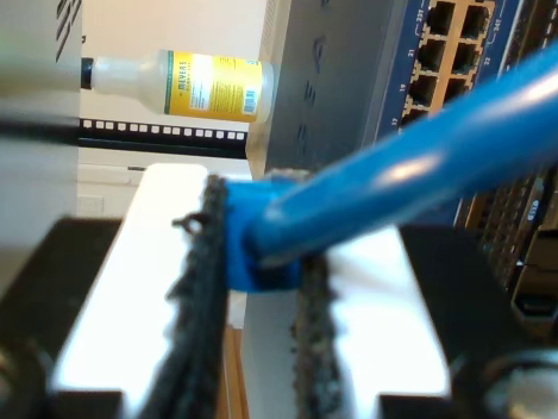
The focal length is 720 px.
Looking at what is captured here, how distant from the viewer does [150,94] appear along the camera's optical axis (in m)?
0.731

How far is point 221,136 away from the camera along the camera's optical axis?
98.5cm

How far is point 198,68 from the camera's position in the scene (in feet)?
2.379

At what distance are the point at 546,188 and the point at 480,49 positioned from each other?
0.069 metres

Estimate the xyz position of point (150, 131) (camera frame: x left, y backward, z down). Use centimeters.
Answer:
(17.2, -97.2, -10.5)

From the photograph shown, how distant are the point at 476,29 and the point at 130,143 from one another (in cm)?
75.2

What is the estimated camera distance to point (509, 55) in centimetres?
27.3

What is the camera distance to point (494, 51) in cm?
27.4

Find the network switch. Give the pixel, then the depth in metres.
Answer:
[464,44], 0.272 metres

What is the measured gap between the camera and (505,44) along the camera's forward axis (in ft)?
0.895

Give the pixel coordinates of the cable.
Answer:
(452,144)

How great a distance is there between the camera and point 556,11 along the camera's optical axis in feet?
0.866

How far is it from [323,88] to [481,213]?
11.5 centimetres

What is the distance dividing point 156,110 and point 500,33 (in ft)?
1.721

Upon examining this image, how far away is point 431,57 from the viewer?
0.274 meters

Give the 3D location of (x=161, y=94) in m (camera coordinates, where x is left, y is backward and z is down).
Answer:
(0.119, -0.729, -0.116)
